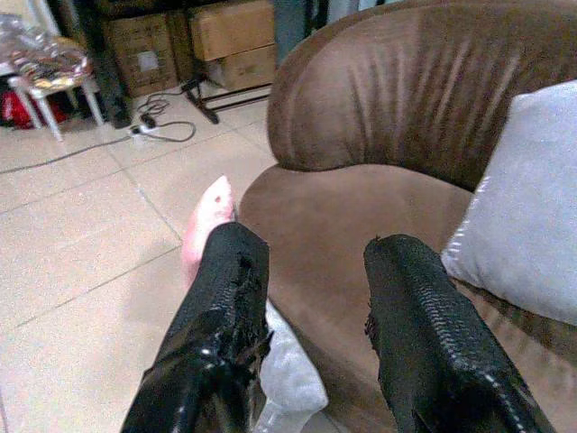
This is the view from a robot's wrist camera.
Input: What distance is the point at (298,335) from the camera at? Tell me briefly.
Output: The point at (298,335) lies at roughly 588 millimeters from the camera.
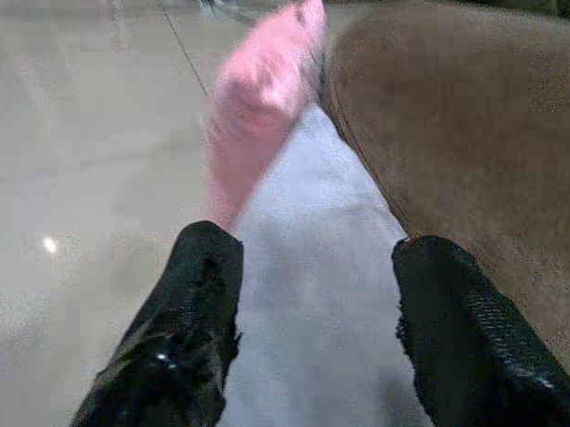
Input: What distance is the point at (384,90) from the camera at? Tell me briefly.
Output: The point at (384,90) lies at roughly 274 millimeters from the camera.
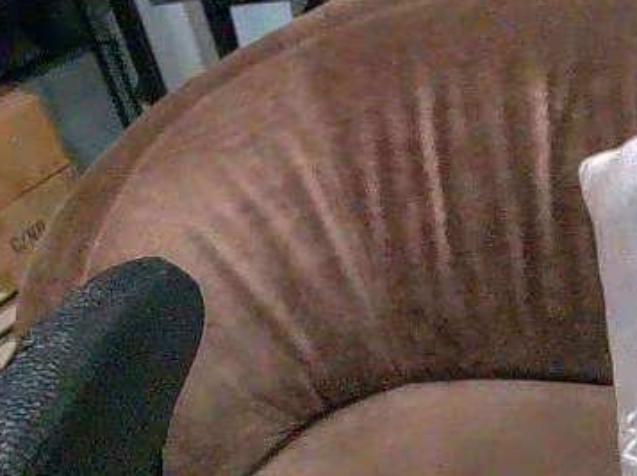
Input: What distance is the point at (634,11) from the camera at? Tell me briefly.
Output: The point at (634,11) lies at roughly 584 millimeters from the camera.
